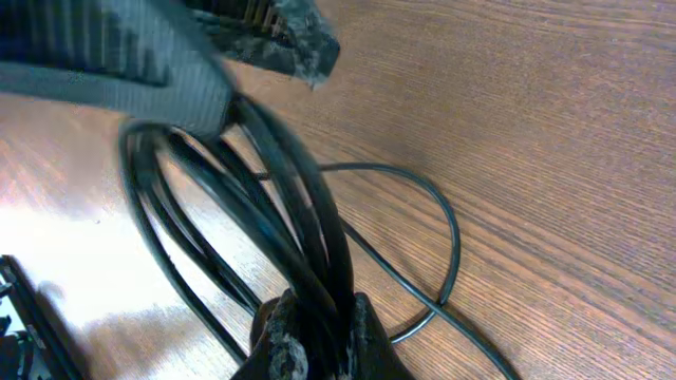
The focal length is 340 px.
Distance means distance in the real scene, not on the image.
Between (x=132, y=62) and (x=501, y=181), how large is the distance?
0.765ft

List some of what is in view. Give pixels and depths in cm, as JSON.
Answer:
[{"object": "whitish glare", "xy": [63, 212], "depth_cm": 48.0}]

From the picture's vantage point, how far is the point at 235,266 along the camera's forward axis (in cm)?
32.6

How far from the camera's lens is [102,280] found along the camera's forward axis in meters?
0.408

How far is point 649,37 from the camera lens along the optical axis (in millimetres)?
223

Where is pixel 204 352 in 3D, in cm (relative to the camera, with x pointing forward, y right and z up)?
(31.9, -12.2, -15.3)

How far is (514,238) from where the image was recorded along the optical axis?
229mm

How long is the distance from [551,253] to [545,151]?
0.227 feet

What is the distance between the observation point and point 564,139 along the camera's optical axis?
0.230 metres

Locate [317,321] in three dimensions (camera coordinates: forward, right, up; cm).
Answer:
(8.9, -0.5, -3.5)

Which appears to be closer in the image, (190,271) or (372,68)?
(372,68)

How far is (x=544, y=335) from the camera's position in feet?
0.687

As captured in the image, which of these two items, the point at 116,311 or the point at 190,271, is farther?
the point at 116,311

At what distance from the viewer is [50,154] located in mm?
536

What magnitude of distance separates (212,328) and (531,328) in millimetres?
265

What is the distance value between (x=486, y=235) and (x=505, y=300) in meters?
0.043

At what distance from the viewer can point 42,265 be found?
1.548 ft

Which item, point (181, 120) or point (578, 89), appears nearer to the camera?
point (181, 120)
